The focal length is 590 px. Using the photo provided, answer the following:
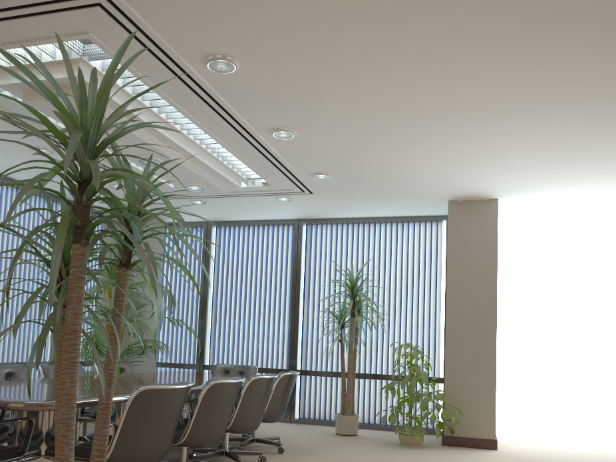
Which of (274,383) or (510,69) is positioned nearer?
(510,69)

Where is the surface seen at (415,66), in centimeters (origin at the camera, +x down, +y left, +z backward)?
(-110, -72, -410)

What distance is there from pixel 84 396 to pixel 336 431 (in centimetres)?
440

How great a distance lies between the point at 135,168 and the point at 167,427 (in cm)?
365

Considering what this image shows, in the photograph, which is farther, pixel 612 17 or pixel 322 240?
pixel 322 240

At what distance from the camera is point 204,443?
4372 mm

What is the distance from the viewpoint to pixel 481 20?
139 inches

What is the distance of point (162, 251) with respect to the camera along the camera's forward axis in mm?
9419

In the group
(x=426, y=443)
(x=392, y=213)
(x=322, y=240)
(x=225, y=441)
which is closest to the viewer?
(x=225, y=441)

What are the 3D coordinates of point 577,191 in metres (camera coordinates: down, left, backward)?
(-0.45, -3.10, -6.91)

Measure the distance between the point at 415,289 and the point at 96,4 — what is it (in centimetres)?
598

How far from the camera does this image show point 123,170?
74.5 inches

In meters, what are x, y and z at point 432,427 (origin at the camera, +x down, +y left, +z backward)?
(2.70, -1.72, -7.90)

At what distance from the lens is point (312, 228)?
29.5ft

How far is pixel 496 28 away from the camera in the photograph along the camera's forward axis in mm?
3609

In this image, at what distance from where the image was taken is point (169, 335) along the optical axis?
931 centimetres

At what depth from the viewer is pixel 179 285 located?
9.48 meters

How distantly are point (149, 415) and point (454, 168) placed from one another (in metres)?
4.09

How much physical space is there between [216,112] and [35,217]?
407cm

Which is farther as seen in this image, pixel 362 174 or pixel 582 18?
pixel 362 174

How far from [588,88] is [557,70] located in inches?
16.0

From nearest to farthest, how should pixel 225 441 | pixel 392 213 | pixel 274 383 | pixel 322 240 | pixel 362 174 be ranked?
pixel 225 441 → pixel 274 383 → pixel 362 174 → pixel 392 213 → pixel 322 240

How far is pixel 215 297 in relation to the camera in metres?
9.19
